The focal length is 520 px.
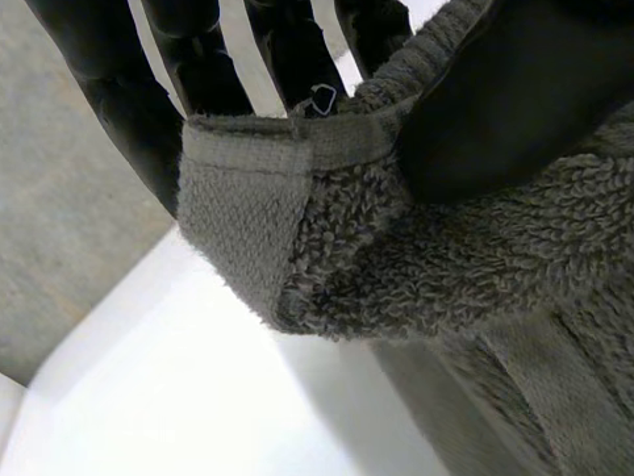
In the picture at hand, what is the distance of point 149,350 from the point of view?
1.074 feet

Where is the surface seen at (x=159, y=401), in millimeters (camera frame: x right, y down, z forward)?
(-79, 83, 266)

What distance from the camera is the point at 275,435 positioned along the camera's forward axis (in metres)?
0.184

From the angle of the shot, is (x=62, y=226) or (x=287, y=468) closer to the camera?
(x=287, y=468)

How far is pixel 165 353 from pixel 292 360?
0.127 meters

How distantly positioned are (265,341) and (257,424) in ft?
0.145

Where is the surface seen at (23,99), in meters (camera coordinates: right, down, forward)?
(-0.268, -0.127, 0.479)

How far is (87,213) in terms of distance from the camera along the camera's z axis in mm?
522

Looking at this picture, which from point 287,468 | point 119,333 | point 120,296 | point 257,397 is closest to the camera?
point 287,468

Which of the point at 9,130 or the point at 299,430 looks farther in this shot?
the point at 9,130

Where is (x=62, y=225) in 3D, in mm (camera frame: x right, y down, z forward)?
(-250, -12, 517)

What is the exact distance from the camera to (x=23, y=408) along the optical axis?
47.3 cm

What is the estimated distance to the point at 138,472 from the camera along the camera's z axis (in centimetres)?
23.4

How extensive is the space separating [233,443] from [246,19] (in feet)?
1.447

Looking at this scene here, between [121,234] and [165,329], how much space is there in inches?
9.37

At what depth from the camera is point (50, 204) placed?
0.509 metres

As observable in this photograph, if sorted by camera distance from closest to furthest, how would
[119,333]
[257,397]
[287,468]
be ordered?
[287,468], [257,397], [119,333]

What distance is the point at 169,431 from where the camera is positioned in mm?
239

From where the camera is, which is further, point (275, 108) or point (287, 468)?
point (275, 108)

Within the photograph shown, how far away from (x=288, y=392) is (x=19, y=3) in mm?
449

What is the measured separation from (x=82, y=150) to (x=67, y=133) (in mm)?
20

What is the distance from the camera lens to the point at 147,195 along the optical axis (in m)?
0.535

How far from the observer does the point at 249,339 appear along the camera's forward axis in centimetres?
24.7
